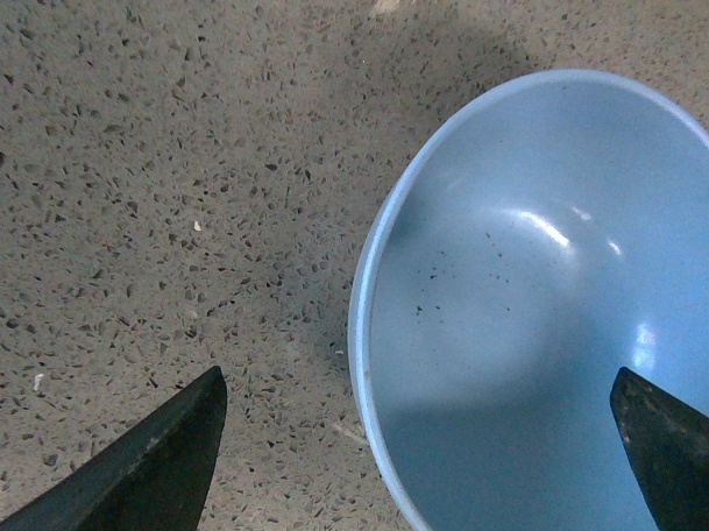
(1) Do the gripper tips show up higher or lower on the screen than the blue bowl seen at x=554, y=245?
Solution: lower
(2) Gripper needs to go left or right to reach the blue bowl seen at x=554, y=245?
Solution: right
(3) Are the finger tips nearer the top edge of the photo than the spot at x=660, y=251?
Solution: no
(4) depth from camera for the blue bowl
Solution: 17.9 centimeters
